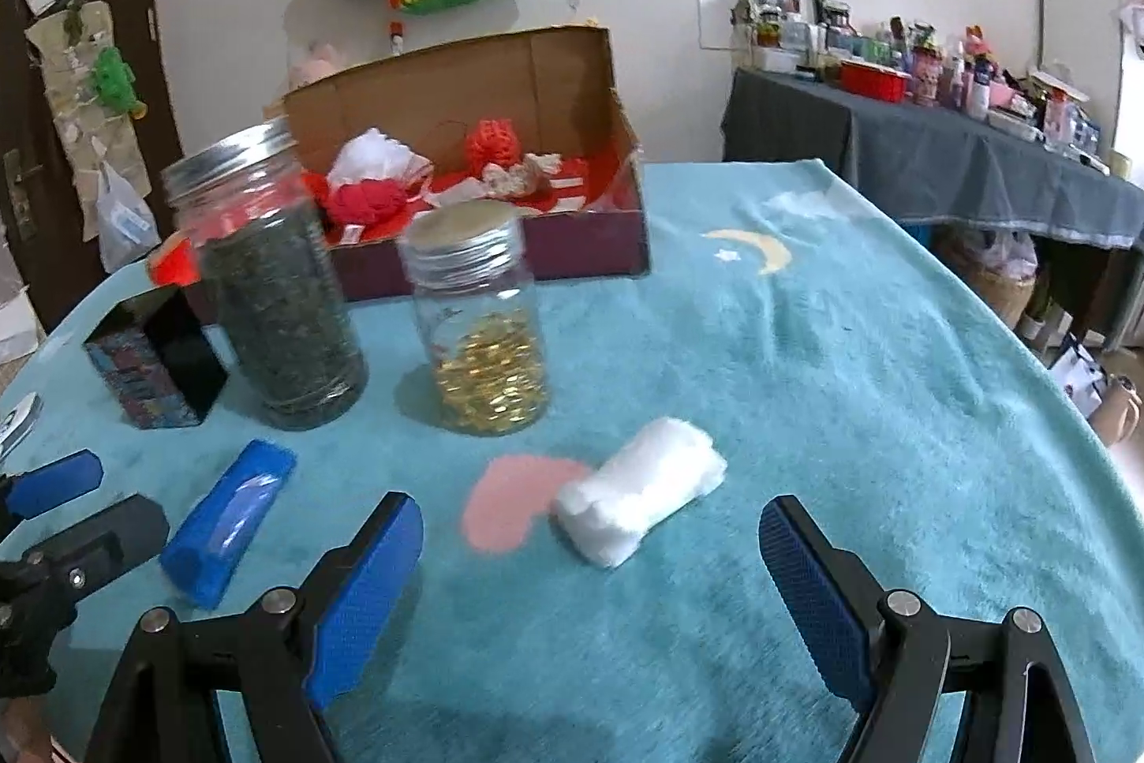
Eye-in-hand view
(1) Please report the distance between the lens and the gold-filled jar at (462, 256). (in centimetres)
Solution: Roughly 13.9 centimetres
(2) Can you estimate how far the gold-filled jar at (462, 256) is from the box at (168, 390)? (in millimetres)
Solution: Roughly 187 millimetres
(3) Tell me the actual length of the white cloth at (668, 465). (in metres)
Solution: Roughly 0.051 metres
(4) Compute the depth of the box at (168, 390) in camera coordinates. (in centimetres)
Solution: Roughly 18.0 centimetres
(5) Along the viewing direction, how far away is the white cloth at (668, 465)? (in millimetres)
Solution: Roughly 138 millimetres
